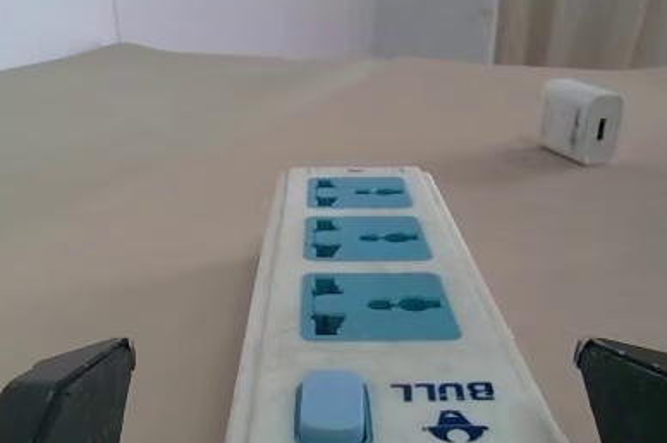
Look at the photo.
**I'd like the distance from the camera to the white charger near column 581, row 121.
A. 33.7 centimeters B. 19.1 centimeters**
A.

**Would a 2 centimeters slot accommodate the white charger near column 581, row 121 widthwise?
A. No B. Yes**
A.

